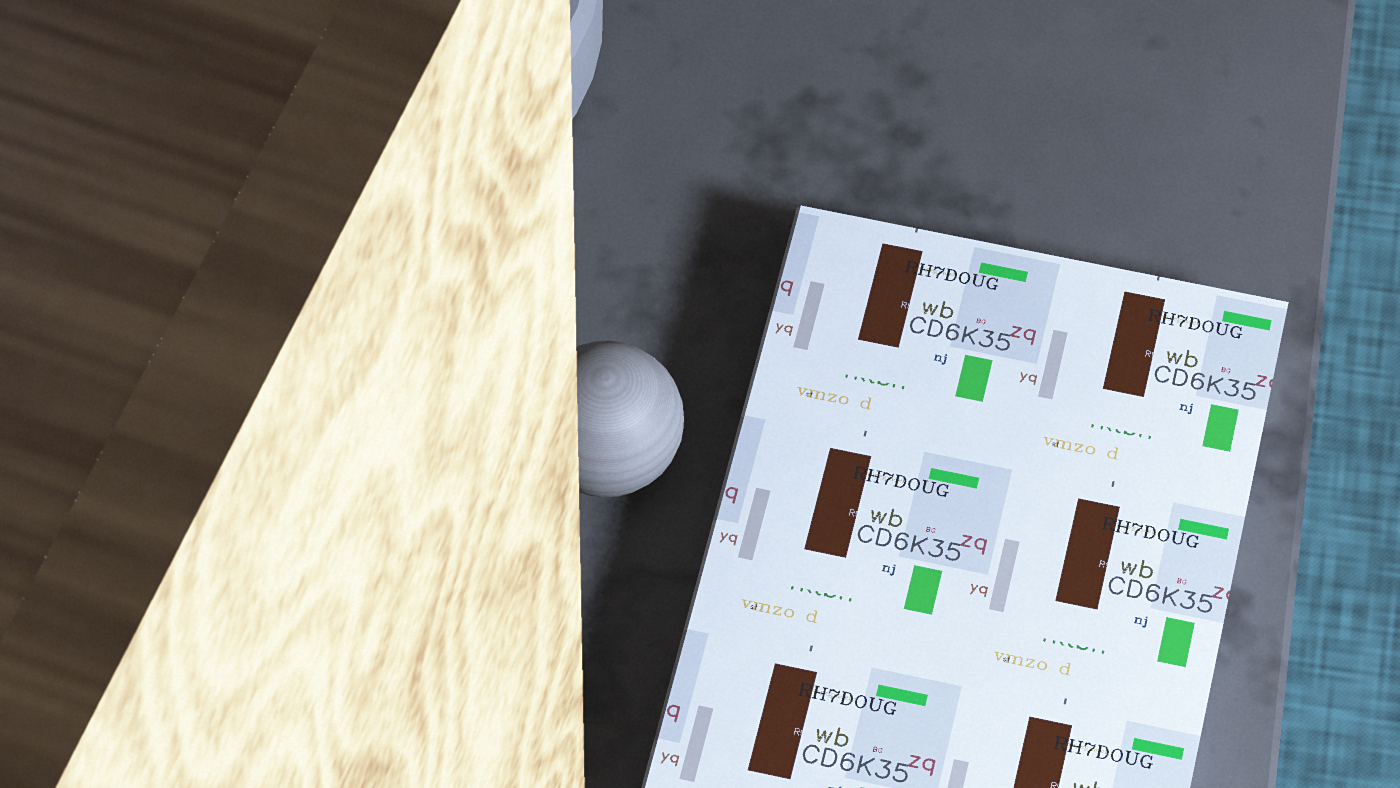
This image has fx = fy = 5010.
camera to the ball at x=624, y=418 distance pls -> Roughly 1.26 metres.
camera to point x=1374, y=367 distance pls -> Roughly 2.15 metres.
camera to point x=1079, y=247 distance pls -> Roughly 1.33 metres.
camera to point x=1222, y=470 distance pls -> Roughly 1.27 metres.
camera to point x=48, y=30 distance pls -> Roughly 0.60 metres.
camera to point x=1152, y=502 distance pls -> Roughly 1.26 metres.
What's the depth to point x=1178, y=542? -> Roughly 1.26 metres.
Where along the depth axis is point x=1199, y=590, counting from the camera? -> Roughly 1.25 metres.
